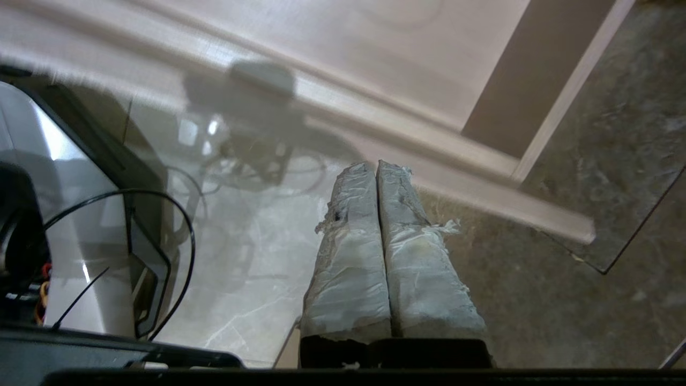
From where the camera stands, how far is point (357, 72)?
15.51 inches

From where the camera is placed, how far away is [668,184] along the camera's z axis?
32.8cm

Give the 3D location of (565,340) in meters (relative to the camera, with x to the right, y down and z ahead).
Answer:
(0.249, 0.166, 0.383)

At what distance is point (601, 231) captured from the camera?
37.5 cm

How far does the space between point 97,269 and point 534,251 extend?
1.909 feet

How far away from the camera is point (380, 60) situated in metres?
0.39

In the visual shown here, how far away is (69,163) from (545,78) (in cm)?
53.1

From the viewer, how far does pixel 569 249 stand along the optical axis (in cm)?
40.3

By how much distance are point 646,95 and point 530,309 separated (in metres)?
0.27

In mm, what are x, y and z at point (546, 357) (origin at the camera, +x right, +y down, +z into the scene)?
(237, 192, 400)

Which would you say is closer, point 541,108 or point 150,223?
point 541,108

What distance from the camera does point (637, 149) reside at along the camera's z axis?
0.36 meters

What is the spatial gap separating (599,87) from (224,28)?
43.8cm

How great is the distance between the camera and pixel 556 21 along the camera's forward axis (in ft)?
1.16

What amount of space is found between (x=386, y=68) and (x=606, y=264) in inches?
12.56

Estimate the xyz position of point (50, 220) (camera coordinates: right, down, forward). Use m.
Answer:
(-0.352, 0.034, 0.412)

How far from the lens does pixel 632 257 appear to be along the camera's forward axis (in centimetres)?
34.1

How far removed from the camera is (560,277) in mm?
406

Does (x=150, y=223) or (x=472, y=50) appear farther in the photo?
(x=150, y=223)

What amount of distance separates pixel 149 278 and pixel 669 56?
2.324 feet

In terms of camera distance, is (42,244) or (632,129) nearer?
(632,129)
